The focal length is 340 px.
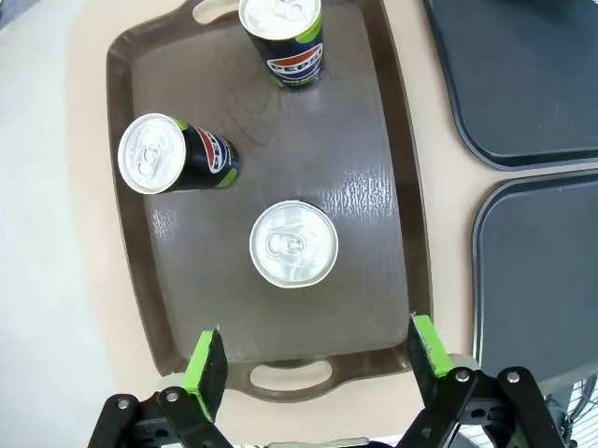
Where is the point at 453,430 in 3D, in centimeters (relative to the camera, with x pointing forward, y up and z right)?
(7.1, -4.8, 3.8)

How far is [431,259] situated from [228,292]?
0.203 meters

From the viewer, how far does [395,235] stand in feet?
1.008

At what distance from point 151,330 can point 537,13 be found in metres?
0.560

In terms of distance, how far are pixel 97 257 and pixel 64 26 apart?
31.3cm

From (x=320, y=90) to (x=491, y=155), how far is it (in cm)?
17.6

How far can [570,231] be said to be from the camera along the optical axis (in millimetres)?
293

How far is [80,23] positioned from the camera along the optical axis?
292 mm

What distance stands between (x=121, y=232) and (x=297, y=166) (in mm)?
205

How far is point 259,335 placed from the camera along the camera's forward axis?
0.334 meters

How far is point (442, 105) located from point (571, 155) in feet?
0.538

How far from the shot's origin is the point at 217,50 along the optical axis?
0.289 m

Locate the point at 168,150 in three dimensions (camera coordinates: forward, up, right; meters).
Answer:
(0.192, 0.056, -0.085)

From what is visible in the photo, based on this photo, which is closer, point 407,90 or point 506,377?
point 506,377

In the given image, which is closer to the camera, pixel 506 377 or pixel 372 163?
pixel 506 377

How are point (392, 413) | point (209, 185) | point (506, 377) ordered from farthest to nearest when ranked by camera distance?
point (392, 413) → point (209, 185) → point (506, 377)

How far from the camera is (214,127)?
302 millimetres

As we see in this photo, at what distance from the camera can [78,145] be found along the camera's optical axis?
318 mm

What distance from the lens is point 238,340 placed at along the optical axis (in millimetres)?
336

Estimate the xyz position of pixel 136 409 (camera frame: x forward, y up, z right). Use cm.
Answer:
(8.4, -5.0, -5.1)

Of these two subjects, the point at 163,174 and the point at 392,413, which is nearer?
the point at 163,174

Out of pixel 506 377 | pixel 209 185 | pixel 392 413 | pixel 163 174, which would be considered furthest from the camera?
pixel 392 413

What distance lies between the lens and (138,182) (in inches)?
7.76
